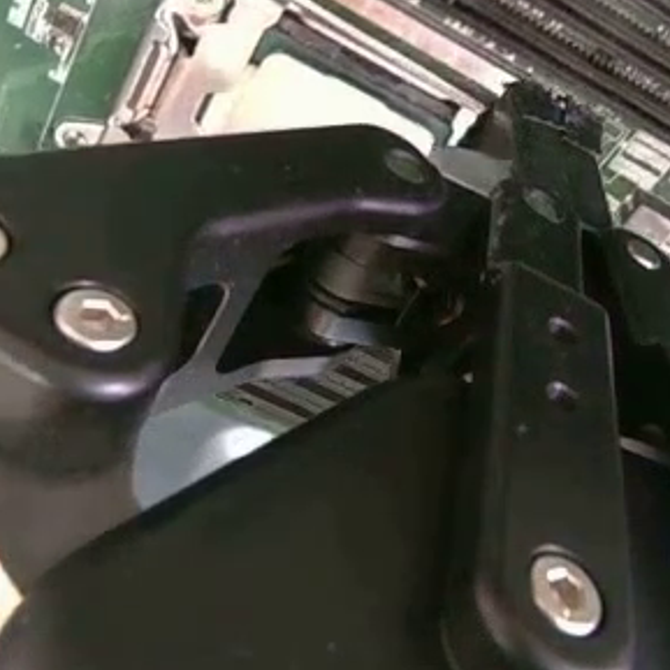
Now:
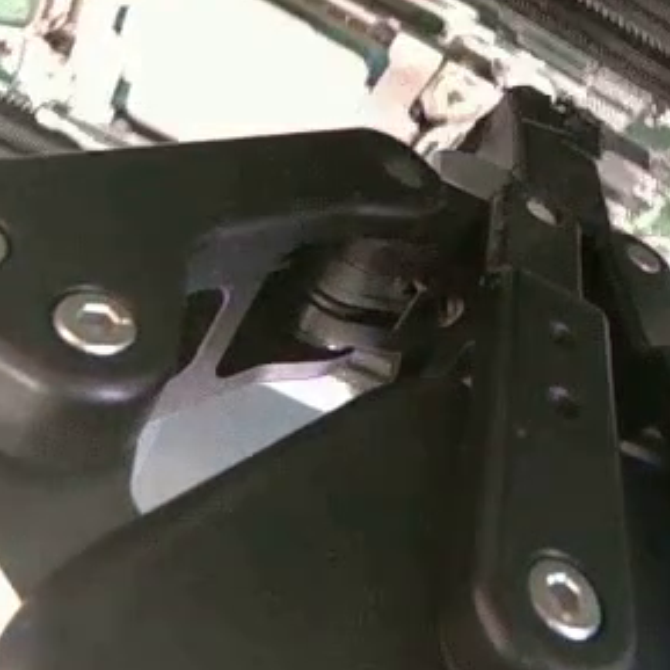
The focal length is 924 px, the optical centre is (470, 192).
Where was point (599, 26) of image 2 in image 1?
[635, 93]
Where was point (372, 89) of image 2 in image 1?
hidden
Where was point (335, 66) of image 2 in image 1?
hidden
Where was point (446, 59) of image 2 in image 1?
hidden
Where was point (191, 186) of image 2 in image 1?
on the gripper
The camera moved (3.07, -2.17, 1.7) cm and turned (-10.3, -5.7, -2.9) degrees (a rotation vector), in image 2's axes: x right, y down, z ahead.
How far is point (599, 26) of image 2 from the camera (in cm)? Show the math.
Match in image 1: (635, 93)
Lens distortion: small
With the camera's turn undone = (635, 93) rotated by (10.3, 5.7, 2.9) degrees = (749, -73)
Parallax in x = 749 - 599 = 150 px
Pixels from centre = 749 - 470 = 279 px
Depth = (focal length * move right - pixels from centre * move ahead) / parallax = (924 * 3.07 - 279 * 1.7) / 150 = (2836.68 - 474.3) / 150 = 2362.38 / 150 = 15.7 cm
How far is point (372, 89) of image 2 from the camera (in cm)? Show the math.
Match in image 1: hidden, so can't triangulate
Estimated depth ≈ 17.1 cm
